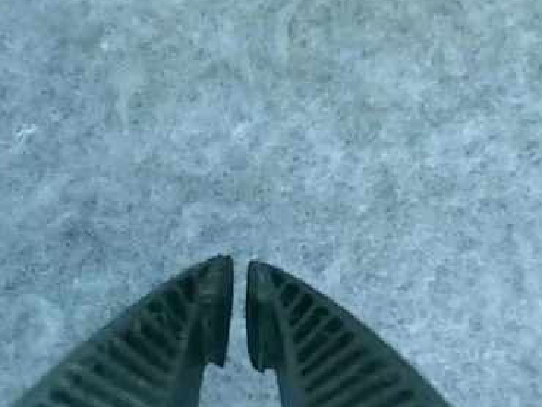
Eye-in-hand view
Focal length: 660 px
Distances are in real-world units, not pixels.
Distance (the spot at (513, 268), the spot at (394, 390)) - 55 millimeters
sensor-to-spot at (424, 76) distance - 139 millimeters
real distance the spot at (167, 327) to the spot at (424, 76) - 75 millimeters
